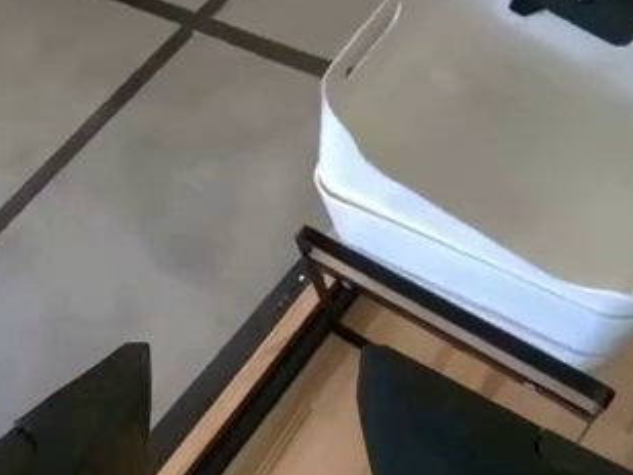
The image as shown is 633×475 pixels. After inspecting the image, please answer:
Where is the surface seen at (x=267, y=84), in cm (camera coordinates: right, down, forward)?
(-16.1, -47.6, 209.6)

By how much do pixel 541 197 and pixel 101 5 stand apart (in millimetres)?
2421

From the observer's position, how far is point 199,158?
6.444 ft

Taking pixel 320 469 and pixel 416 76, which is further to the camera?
pixel 320 469

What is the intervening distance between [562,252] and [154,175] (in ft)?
5.44

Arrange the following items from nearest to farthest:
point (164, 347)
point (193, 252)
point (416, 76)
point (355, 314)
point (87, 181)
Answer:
1. point (416, 76)
2. point (355, 314)
3. point (164, 347)
4. point (193, 252)
5. point (87, 181)

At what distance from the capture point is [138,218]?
186.7cm

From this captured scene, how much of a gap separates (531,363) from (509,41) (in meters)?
0.20

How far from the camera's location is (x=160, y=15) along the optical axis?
7.824 ft

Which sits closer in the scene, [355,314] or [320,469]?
[320,469]

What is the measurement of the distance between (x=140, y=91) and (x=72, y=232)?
1.890ft

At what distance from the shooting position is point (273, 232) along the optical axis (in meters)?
1.78

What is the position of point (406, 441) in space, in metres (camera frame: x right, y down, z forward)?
(0.012, 0.027, 0.090)

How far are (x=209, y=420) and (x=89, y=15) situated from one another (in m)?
2.30

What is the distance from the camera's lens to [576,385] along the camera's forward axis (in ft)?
1.23

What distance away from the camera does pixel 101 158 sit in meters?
2.03

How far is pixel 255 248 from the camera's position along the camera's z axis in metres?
1.76

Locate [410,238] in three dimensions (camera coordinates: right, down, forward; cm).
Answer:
(5.0, 0.1, 37.9)

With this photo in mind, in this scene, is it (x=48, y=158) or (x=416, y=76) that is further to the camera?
(x=48, y=158)

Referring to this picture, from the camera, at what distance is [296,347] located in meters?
0.58

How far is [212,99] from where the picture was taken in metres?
2.10

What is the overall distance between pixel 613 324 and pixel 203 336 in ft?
4.49

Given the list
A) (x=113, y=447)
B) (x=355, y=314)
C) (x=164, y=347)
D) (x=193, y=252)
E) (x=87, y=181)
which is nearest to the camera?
(x=113, y=447)
